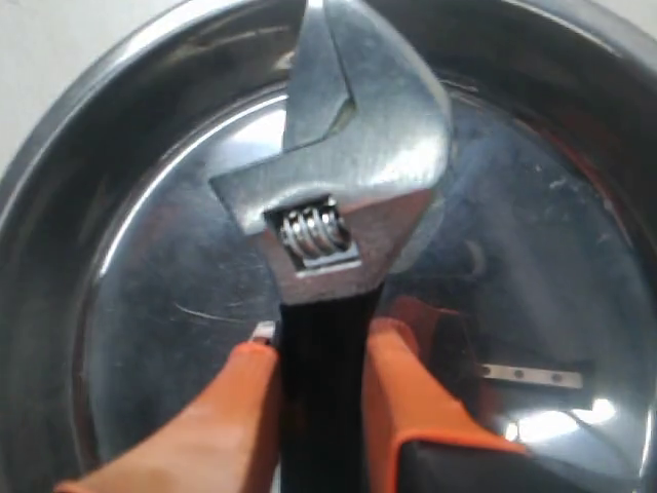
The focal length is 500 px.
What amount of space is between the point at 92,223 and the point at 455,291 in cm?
12.1

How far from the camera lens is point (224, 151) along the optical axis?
0.558 feet

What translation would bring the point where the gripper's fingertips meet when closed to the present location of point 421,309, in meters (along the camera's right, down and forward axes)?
(0.029, -0.007, 0.031)

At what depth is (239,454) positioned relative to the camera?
0.215 feet

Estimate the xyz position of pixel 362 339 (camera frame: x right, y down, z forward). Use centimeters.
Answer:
(0.7, 2.3, 10.3)

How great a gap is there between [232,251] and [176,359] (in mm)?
41

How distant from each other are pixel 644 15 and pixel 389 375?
13.9cm

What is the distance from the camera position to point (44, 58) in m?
0.200

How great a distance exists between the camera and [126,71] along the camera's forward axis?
145 mm

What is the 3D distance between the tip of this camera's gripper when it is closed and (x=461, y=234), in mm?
58

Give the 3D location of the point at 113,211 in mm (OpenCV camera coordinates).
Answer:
(-73, -5, 174)

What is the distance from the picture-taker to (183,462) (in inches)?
2.52

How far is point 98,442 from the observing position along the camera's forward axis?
0.567 feet

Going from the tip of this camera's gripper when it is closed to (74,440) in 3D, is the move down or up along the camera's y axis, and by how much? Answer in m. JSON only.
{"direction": "down", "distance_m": 0.040}

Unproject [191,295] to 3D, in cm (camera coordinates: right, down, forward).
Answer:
(-4.6, 2.3, 17.0)

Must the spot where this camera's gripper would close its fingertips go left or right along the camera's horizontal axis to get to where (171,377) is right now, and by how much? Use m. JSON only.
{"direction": "left", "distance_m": 0.051}

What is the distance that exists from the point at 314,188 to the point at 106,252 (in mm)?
116

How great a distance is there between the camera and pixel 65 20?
0.199 m

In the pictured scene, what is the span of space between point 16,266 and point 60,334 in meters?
0.028

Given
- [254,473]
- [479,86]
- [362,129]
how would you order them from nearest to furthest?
[254,473] < [362,129] < [479,86]

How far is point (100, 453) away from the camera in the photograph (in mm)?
172

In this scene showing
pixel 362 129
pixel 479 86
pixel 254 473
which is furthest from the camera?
pixel 479 86

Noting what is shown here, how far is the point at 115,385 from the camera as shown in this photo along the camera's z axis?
174 millimetres

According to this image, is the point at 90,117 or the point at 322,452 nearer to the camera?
the point at 322,452

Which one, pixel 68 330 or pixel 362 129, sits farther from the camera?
pixel 68 330

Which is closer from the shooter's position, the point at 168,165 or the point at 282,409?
the point at 282,409

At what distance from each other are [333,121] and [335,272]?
28 millimetres
